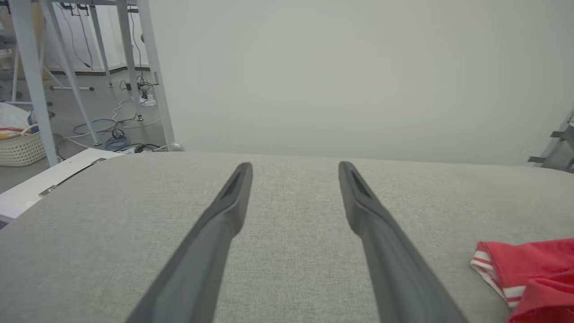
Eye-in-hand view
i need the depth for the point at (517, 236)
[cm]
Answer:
About 26 centimetres
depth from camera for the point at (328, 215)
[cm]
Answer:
About 28 centimetres
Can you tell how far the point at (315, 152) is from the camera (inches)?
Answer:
About 26 inches
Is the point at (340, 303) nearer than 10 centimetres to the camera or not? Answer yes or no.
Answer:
No
